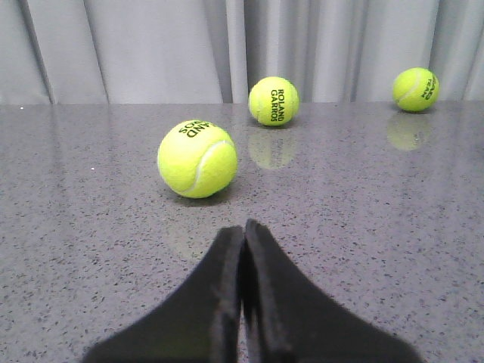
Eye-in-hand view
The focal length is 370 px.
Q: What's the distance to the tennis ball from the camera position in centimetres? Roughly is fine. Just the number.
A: 30
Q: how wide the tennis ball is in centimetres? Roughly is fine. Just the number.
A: 7
